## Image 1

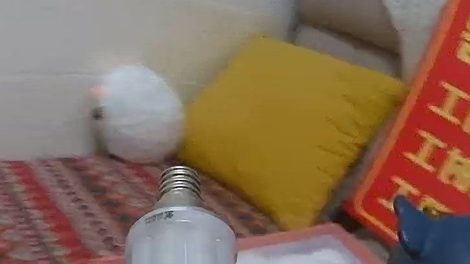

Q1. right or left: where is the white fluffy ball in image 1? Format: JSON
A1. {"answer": "left"}

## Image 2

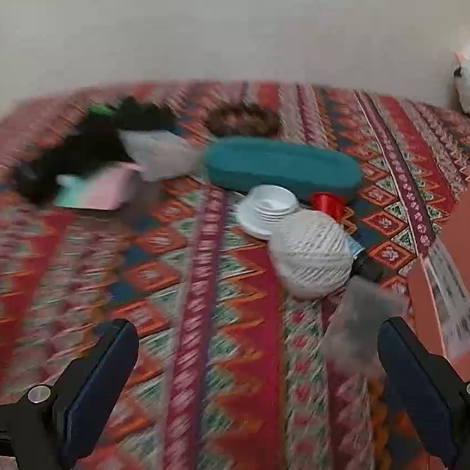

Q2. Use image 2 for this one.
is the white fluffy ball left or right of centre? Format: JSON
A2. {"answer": "right"}

